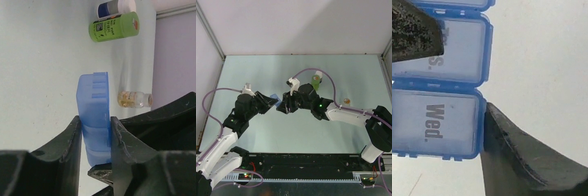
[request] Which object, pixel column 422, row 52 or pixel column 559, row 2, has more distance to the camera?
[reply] Pixel column 559, row 2
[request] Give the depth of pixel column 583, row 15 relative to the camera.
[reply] 28.9 centimetres
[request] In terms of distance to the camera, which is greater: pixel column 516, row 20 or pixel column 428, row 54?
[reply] Pixel column 516, row 20
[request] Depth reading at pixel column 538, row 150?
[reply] 9.6 centimetres
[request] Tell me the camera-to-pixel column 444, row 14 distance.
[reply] 12.2 centimetres
